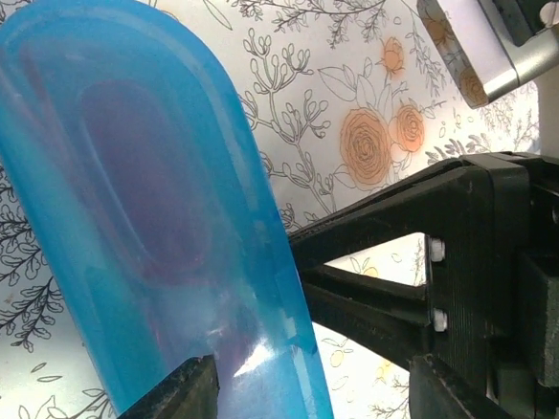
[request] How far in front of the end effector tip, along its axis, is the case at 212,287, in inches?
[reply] About 1.2 inches.
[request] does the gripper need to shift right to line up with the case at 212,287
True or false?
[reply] False.
